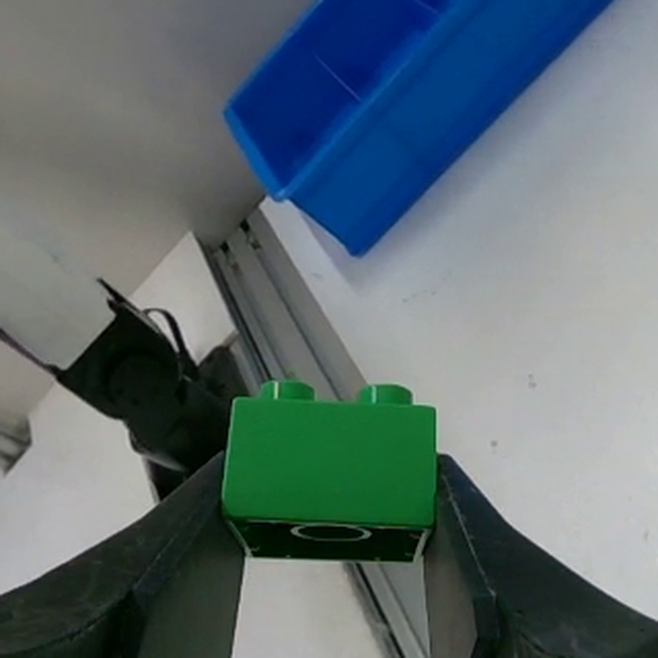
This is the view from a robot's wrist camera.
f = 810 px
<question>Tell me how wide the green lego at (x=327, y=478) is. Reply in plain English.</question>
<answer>The green lego at (x=327, y=478) measures 3.1 cm across.</answer>
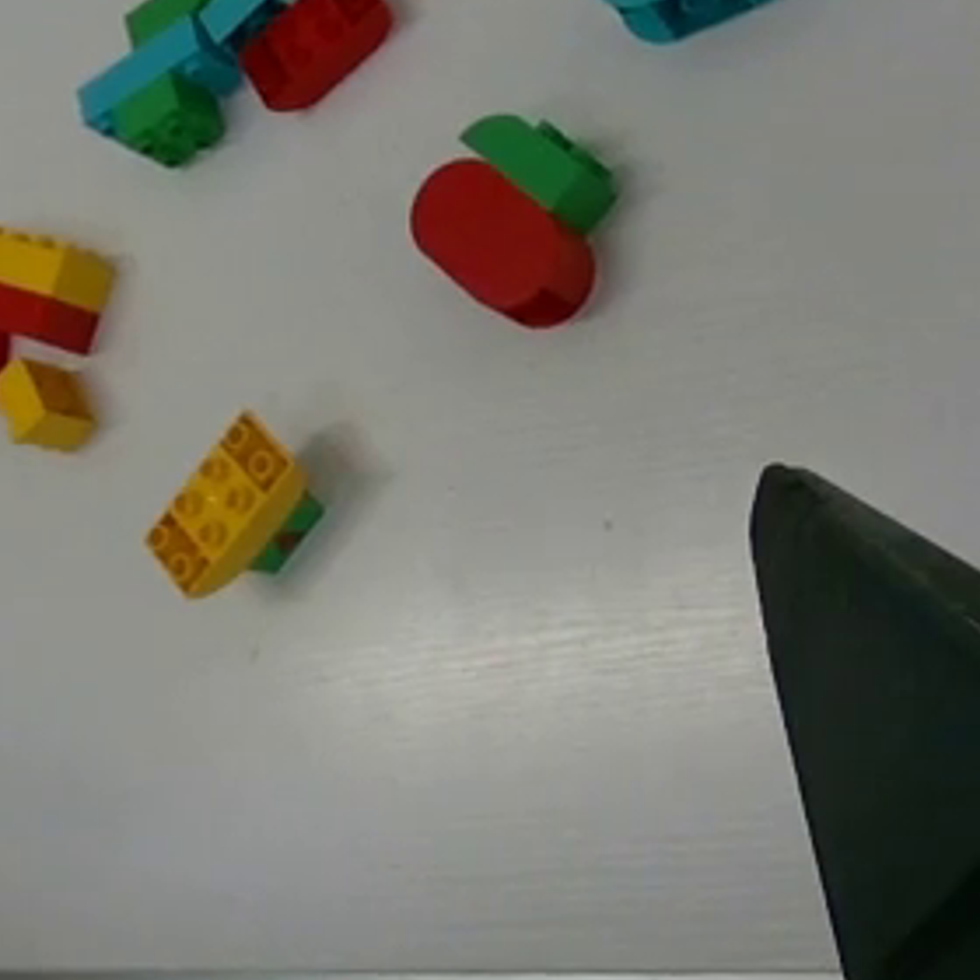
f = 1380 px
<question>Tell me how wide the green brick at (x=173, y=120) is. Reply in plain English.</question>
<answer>The green brick at (x=173, y=120) measures 3.7 cm across.</answer>
